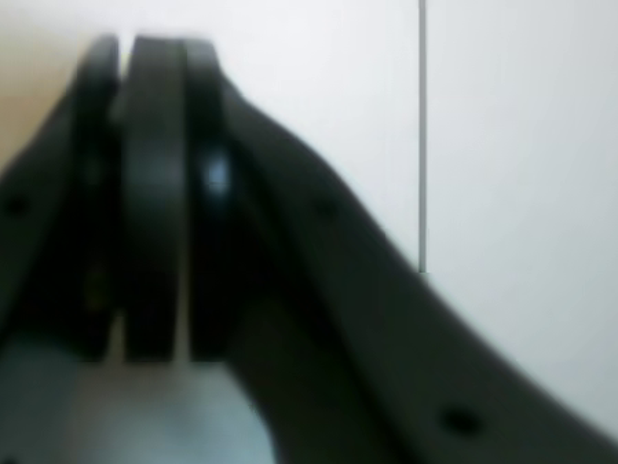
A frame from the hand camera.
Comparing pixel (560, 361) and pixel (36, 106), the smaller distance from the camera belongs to pixel (36, 106).
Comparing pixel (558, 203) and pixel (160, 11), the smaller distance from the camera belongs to pixel (160, 11).
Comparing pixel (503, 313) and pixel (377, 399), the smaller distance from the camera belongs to pixel (377, 399).
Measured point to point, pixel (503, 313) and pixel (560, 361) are 20 millimeters apart.
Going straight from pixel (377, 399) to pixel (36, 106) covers 127 millimeters.
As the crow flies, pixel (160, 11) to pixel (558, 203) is 106 millimeters.
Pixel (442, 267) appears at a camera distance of 195 millimeters.
